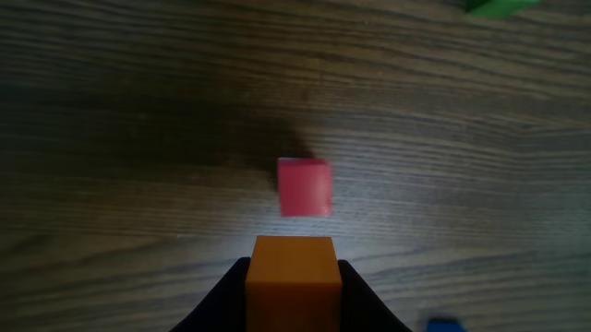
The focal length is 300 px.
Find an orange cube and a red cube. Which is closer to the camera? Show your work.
Orange cube: pixel (294, 266), depth ≈ 8.7 cm
Red cube: pixel (304, 187), depth ≈ 15.3 cm
Compare the depths: 8.7 < 15.3
Answer: orange cube
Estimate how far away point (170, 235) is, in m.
0.196
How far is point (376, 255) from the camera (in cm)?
21.0
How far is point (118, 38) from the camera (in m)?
0.177
